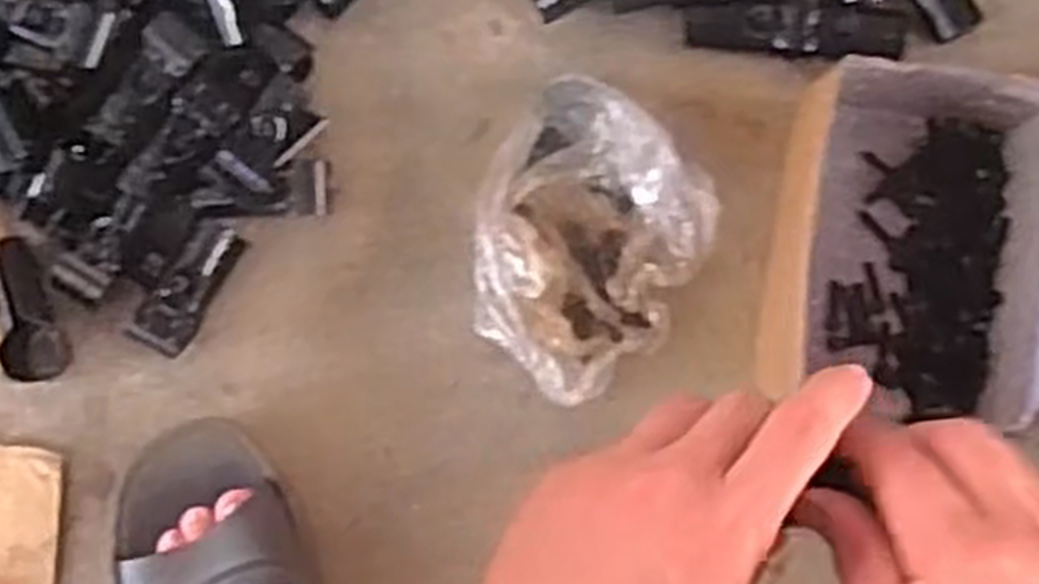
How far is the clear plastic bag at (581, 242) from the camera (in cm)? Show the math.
Edges: (669, 133), (491, 346)
Physical span: about 16.2 cm
Span in pixels = sqrt((669 - 491)^2 + (346 - 133)^2) = 278 px
Focal length: about 1230 px
Depth = focal length * physical span / span in pixels = 1230 * 16.2 / 278 = 71.7 cm
